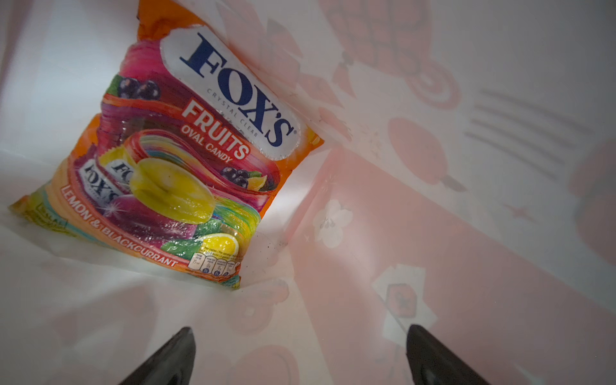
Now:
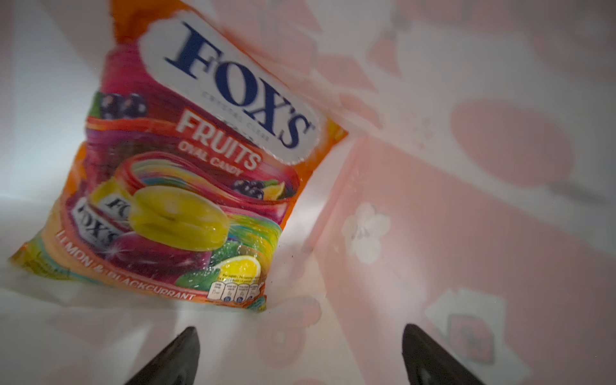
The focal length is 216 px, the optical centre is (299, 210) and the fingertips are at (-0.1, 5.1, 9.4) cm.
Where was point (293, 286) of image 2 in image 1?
[266, 271]
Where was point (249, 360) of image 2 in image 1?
[218, 329]
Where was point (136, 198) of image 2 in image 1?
[139, 166]
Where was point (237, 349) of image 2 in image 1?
[209, 318]
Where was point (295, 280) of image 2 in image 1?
[269, 267]
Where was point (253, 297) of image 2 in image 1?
[229, 274]
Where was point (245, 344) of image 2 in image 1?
[217, 315]
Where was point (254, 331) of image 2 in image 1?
[226, 305]
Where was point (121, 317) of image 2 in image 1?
[106, 273]
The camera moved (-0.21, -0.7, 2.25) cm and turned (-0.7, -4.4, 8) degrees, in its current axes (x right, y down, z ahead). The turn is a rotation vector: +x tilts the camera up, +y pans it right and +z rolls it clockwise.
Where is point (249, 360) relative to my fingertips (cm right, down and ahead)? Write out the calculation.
Same point in image 1: (218, 329)
Lens distortion: small
Without the rotation = (218, 329) rotated by (0.7, 4.4, -8) degrees = (253, 332)
Shift in y = 332 − 360 = -28 px
Pixels from centre = 332 − 210 = 122 px
Depth = (focal length × move down − pixels from centre × move ahead) / shift = (216 × (-0.7) − 122 × 2.25) / (-28) = (-151.2 − 274.5) / (-28) = -425.7 / (-28) = 15.2 cm
Right of the camera ≈ -3.5 cm
Down from the camera ≈ 9.8 cm
Offset = (right, down, depth) − fingertips = (-3.5, 9.8, 15.2) − (-0.1, 5.1, 9.4) = (-3.4, 4.7, 5.8) cm
Would closing now pinch that exact spot? no
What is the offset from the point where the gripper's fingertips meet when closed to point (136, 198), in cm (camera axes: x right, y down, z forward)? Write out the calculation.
Same point in image 1: (139, 166)
Lens distortion: small
Without the rotation = (139, 166) rotated by (0.7, 4.4, -8) degrees = (159, 186)
Shift in x = 159 − 136 = 23 px
Pixels from centre = 159 − 299 = -140 px
Depth = (focal length × move right − pixels from centre × move ahead) / shift = (216 × (-0.21) − (-140) × 2.25) / 23 = (-45.36 − (-315)) / 23 = 269.64 / 23 = 11.7 cm
Right of the camera = (x − centre x) × depth / focal length = (136 − 299) × 11.7 / 216 = -8.8 cm
Down from the camera = (y − centre y) × depth / focal length = (198 − 210) × 11.7 / 216 = -0.6 cm
Offset = (right, down, depth) − fingertips = (-8.8, -0.6, 11.7) − (-0.1, 5.1, 9.4) = (-8.7, -5.7, 2.3) cm
Would closing now pinch that exact spot? no
